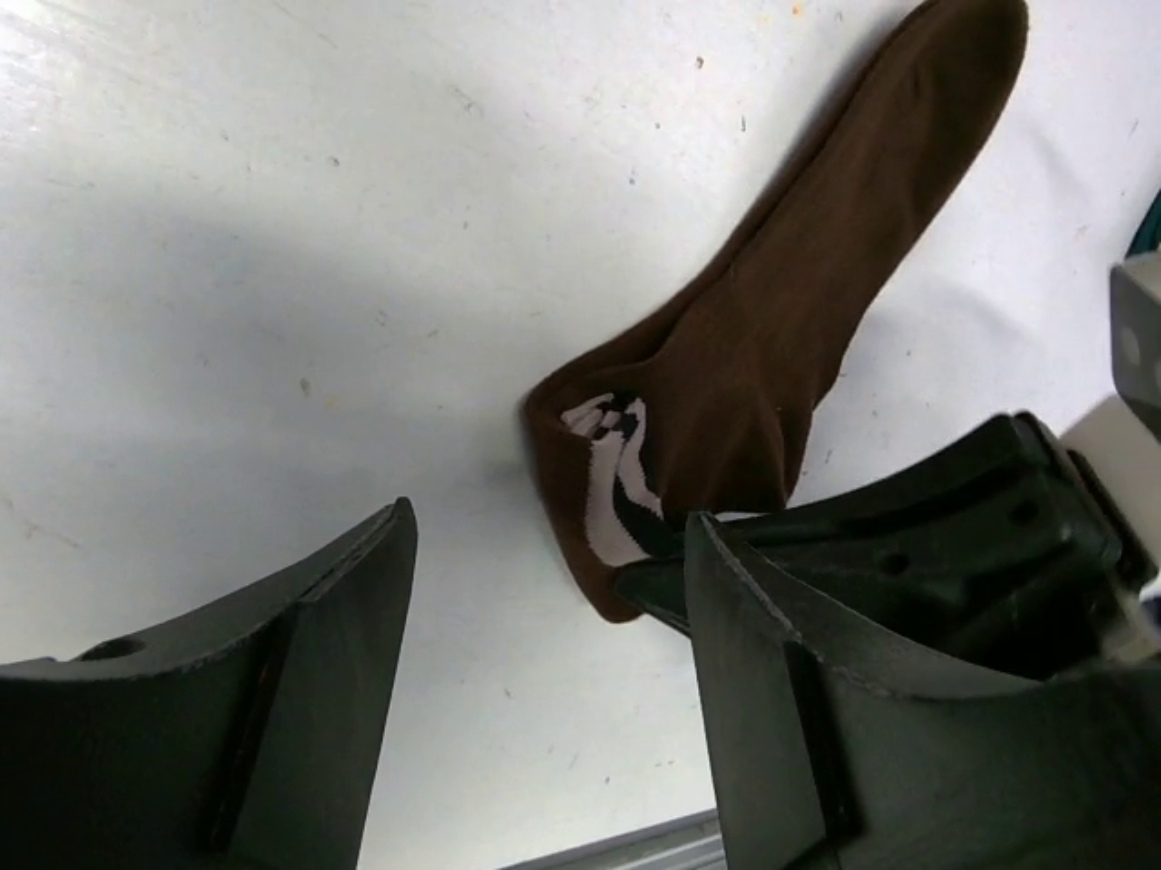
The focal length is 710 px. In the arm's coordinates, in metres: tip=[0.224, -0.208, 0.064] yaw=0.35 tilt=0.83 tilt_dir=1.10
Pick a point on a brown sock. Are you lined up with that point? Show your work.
Brown sock: pixel (679, 417)
Going straight down, the gripper lands at: (428, 448)
Gap right in the image ≈ 0.082 m
Gap up in the image ≈ -0.003 m
Image right, in the arm's axes = (cos(yaw), sin(yaw)) = (cos(0.35), sin(0.35)) = (0.939, 0.343)
Image up, in the arm's axes = (-sin(yaw), cos(yaw)) = (-0.343, 0.939)
Move = gap right × image right + gap up × image up = 0.082 × (0.939, 0.343) + (-0.003) × (-0.343, 0.939) = (0.078, 0.025) m
Goal = tip + move = (0.224, -0.208) + (0.078, 0.025) = (0.302, -0.183) m
Distance to move = √(0.078² + 0.025²) = 0.082 m
Lined up (within 0.02 m)? 0.082 ≥ 0.02, so no
